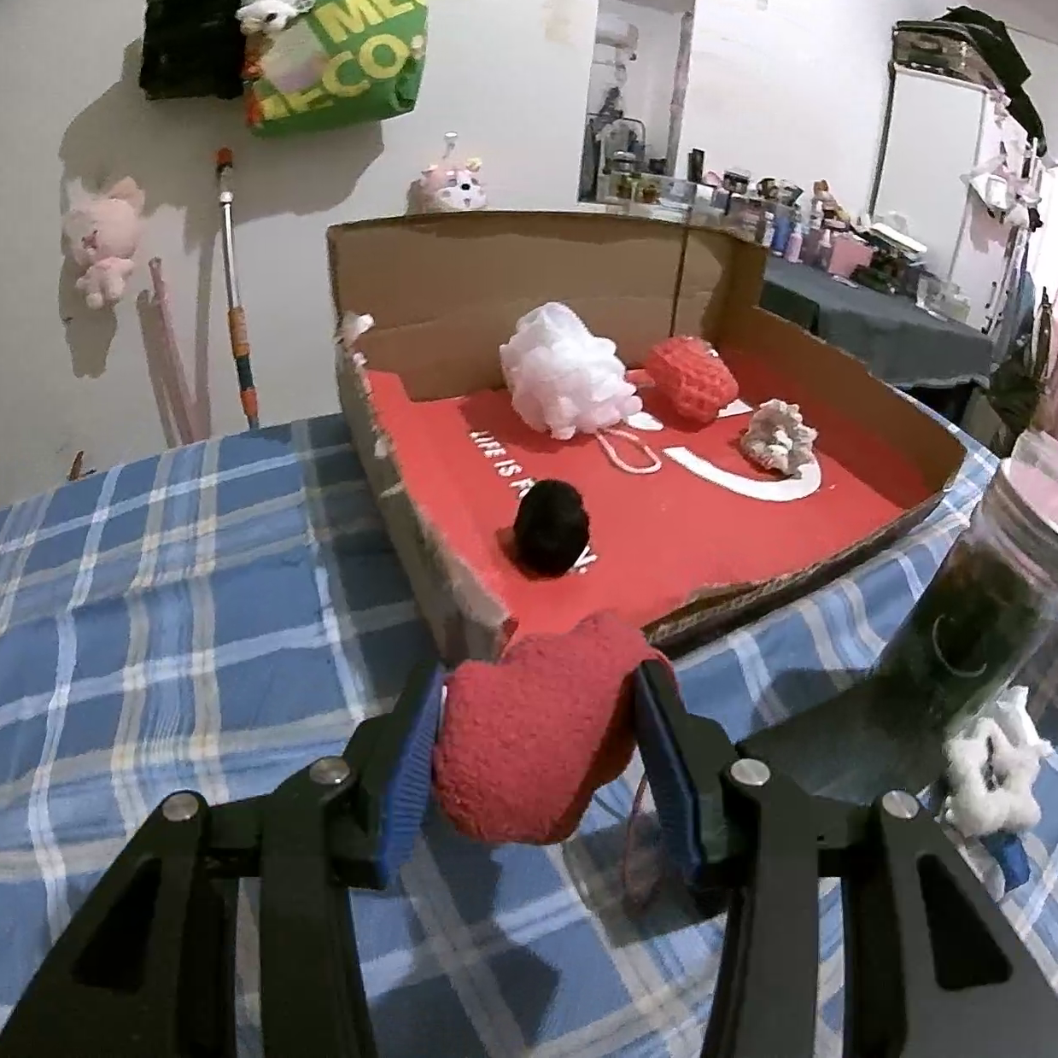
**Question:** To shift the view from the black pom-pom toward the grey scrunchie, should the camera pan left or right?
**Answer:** right

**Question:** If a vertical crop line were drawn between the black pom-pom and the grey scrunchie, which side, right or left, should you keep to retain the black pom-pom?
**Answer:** left

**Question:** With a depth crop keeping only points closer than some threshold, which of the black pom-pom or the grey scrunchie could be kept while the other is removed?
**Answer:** the black pom-pom

